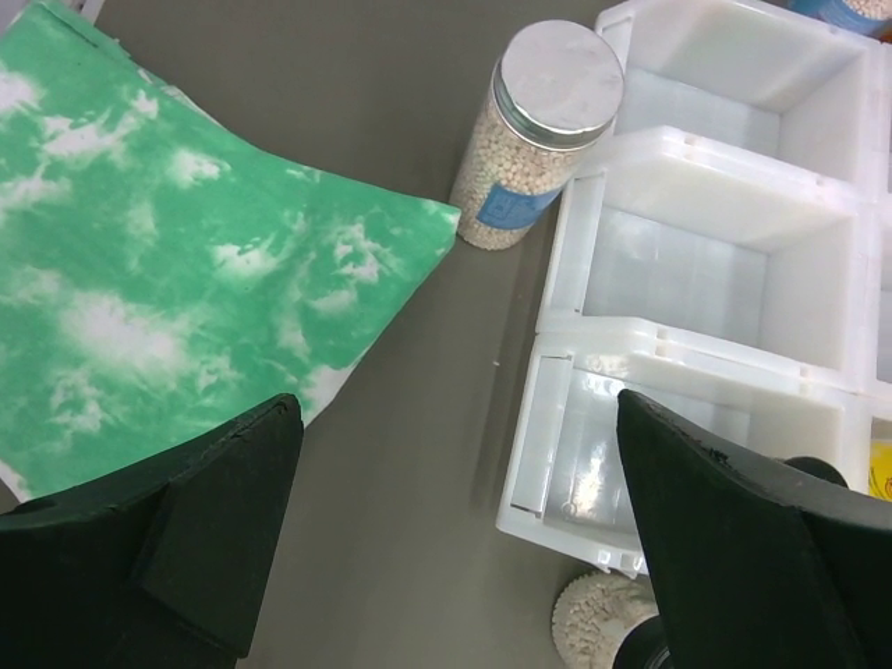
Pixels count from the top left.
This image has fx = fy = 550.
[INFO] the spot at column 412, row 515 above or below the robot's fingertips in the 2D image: Below.
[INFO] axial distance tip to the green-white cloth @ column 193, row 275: 14.6 centimetres.
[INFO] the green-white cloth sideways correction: 15.3 centimetres to the left.
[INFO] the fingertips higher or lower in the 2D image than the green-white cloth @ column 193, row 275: Lower.
